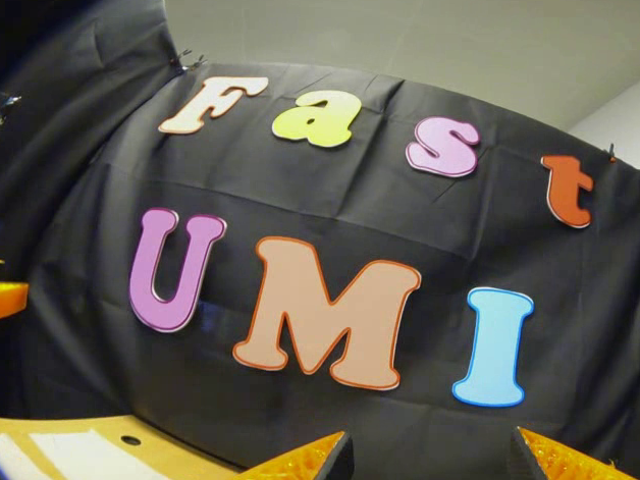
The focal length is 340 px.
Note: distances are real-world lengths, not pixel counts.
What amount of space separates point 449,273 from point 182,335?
63.2 cm

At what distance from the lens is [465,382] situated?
1.820 ft

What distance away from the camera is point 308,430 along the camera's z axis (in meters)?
0.594

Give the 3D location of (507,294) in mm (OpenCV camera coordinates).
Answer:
(401, 127, 611)

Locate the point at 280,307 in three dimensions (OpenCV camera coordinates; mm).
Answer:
(-87, 155, 674)

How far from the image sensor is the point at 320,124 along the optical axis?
81.9 cm

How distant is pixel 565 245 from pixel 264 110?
36.04 inches

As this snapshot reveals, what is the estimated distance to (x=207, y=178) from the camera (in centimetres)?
81.4

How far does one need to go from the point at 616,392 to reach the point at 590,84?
200.0 cm

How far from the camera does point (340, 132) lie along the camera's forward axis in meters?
0.804

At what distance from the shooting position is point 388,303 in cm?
64.1

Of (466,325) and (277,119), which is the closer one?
(466,325)

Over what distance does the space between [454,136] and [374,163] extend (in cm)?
22.9

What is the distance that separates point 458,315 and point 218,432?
26.08 inches

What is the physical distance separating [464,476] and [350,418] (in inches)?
11.82

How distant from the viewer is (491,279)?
638 millimetres

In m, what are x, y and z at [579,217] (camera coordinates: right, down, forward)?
(0.660, -0.099, 0.657)

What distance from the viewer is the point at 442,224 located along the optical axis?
0.681 metres

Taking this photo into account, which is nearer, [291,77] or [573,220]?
[573,220]

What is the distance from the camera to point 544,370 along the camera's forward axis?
0.539 meters

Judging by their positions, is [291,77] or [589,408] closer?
[589,408]
